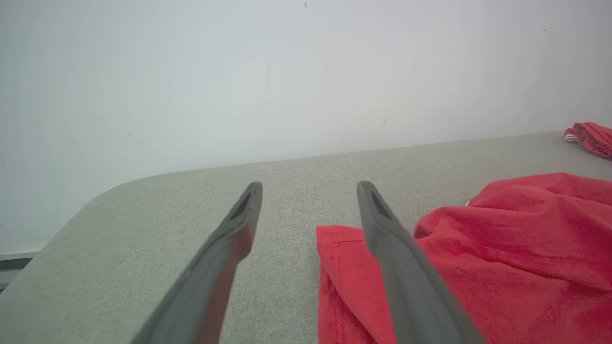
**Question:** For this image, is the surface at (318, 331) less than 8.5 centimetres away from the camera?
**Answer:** Nope

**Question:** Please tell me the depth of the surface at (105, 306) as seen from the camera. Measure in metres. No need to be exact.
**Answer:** Approx. 0.21 metres

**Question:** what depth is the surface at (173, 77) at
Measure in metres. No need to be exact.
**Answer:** Approx. 0.47 metres

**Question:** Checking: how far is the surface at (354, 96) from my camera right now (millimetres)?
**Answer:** Approx. 536 millimetres

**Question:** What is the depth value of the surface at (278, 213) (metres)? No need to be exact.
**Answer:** Approx. 0.29 metres

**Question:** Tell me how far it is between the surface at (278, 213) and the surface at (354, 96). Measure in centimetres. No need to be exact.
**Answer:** Approx. 37 centimetres

